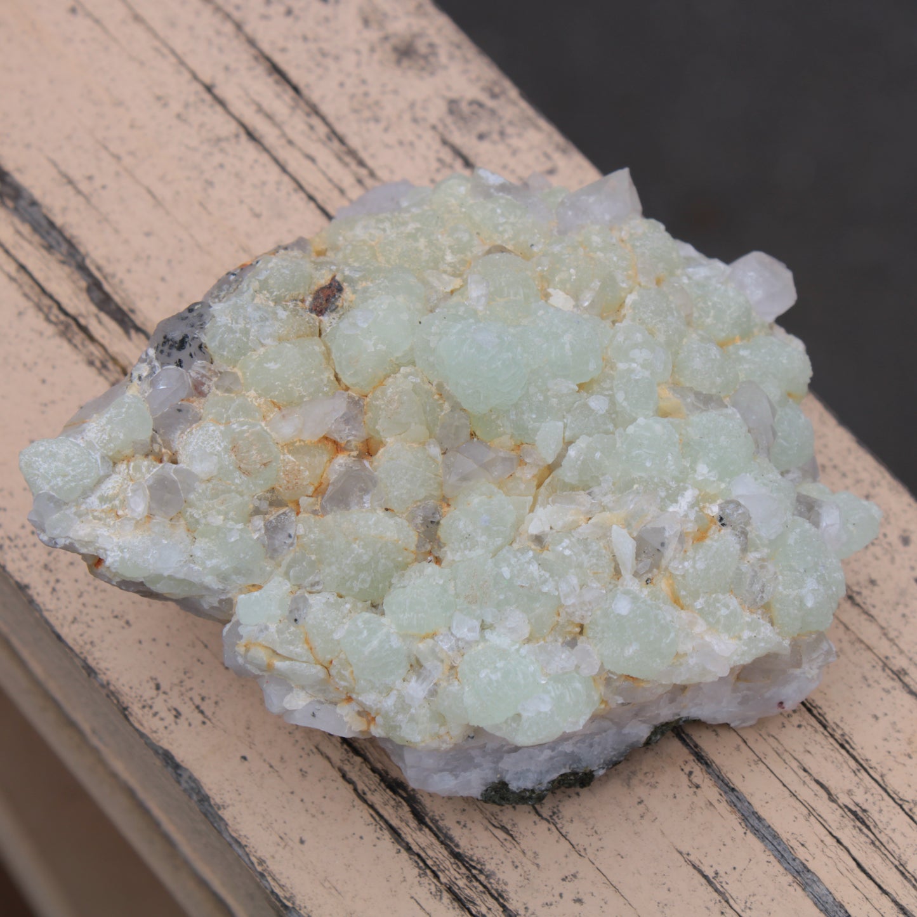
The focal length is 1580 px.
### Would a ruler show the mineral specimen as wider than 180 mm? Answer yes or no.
no

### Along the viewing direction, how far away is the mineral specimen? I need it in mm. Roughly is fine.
~192 mm

